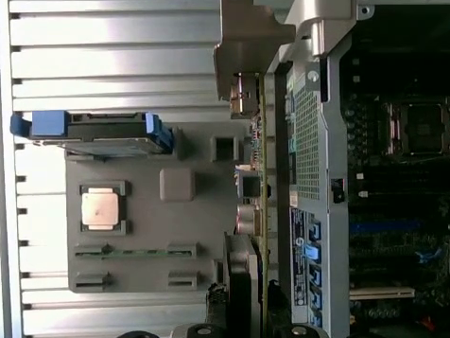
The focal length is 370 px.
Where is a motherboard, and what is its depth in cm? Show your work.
Pixel: (438, 122)
Endpoints: (435, 54), (435, 307)
Span in pixels = 307 - 54 = 253 px
Physical span: about 30.9 cm
Distance = focal length * physical span / span in pixels = 370 * 30.9 / 253 = 45.2 cm
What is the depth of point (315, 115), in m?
0.333
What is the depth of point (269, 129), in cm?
46.9
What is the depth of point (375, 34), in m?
0.384
